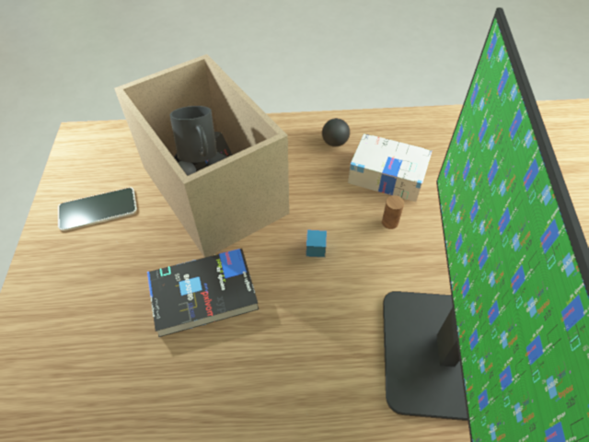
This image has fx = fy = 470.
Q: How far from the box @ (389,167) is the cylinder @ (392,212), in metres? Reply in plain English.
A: Looks like 0.117 meters.
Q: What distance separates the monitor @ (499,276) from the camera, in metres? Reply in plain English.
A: I'd estimate 0.525 meters.
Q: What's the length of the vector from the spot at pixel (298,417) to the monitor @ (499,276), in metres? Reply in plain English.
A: Around 0.397 meters, point to point.
